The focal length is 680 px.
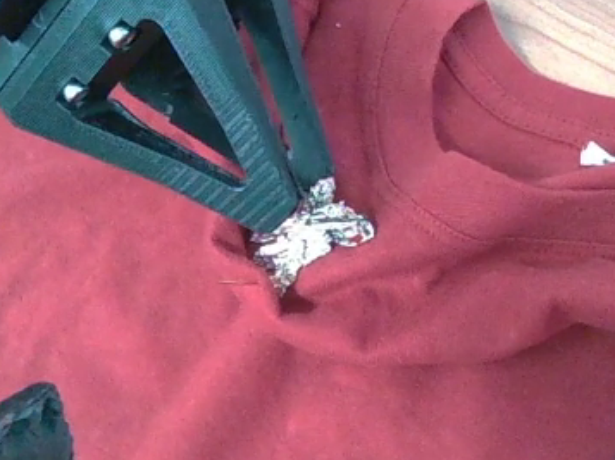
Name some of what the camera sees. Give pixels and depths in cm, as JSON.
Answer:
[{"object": "brooch", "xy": [310, 235], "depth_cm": 20.5}]

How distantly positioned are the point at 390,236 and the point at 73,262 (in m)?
0.120

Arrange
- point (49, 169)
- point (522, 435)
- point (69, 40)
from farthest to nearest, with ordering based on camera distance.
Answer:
point (49, 169), point (522, 435), point (69, 40)

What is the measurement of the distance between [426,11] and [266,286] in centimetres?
11.7

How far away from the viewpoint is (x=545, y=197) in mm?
202

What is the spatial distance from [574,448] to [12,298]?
194 mm

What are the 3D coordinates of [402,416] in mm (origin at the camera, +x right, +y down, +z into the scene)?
(28, 55, 202)

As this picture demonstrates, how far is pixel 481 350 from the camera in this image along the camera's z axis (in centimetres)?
20.1

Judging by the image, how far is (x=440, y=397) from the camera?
20.2cm

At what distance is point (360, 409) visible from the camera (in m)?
0.206

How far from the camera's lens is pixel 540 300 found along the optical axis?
20.3 cm

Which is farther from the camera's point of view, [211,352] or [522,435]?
[211,352]

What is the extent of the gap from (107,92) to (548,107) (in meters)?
0.151

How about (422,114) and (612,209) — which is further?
(422,114)

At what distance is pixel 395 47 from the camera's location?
9.41 inches

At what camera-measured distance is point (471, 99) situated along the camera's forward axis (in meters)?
0.246

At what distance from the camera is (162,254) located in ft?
0.801

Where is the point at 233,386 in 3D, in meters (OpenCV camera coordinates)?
(-0.023, 0.049, 0.217)
